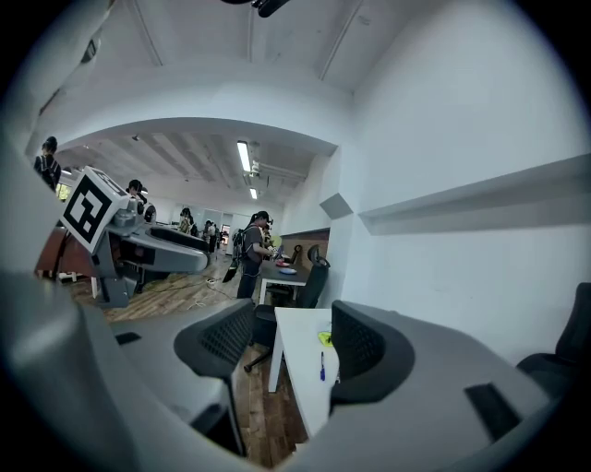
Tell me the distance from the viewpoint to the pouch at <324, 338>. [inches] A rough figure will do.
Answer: 20 in
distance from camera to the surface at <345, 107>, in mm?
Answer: 1270 mm
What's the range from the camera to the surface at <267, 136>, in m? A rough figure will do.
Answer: 1.23 m
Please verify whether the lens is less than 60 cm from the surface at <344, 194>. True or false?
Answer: False
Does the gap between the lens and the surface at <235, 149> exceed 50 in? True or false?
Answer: True
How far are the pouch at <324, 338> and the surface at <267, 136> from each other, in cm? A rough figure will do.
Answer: 165 cm
